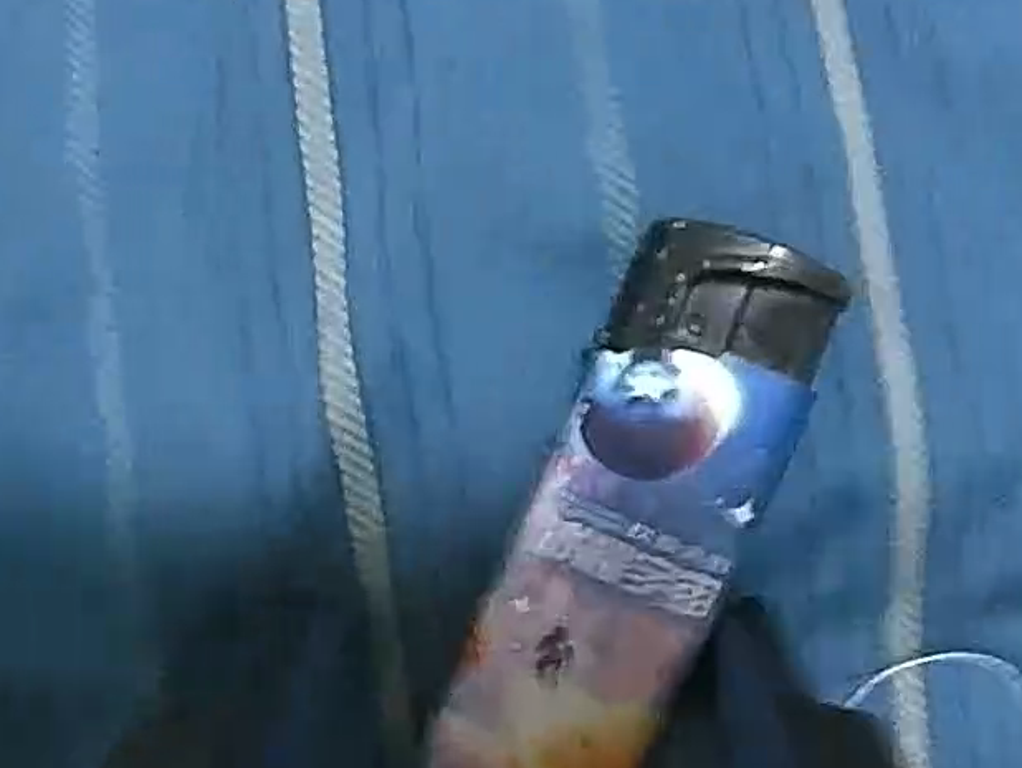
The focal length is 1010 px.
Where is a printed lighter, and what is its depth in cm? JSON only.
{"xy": [630, 563], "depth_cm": 10.9}
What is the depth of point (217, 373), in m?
0.12
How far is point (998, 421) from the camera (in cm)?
12.1
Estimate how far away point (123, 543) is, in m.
0.12
